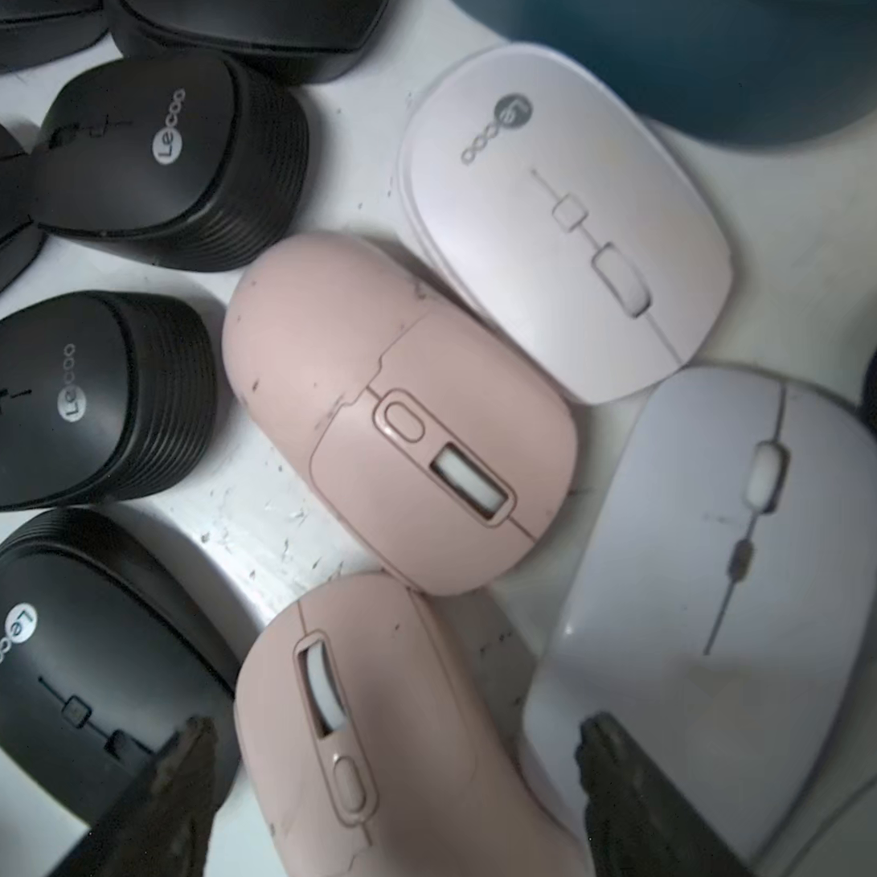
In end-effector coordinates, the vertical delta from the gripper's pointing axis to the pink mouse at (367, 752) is 1.9 centimetres down.
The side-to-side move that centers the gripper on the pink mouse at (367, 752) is 0.7 centimetres left.
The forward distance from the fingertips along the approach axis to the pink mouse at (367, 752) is 1.2 centimetres.
